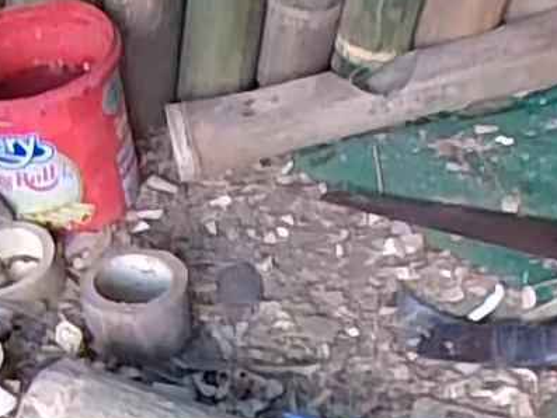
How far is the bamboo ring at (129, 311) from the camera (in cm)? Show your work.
Edge pixels: (135, 247), (135, 361)
Physical span ~ 8.3 cm
Apparent span = 361 - 247 = 114 px
Focal length ~ 910 px
Depth = focal length * physical span / apparent span = 910 * 8.3 / 114 = 66.3 cm
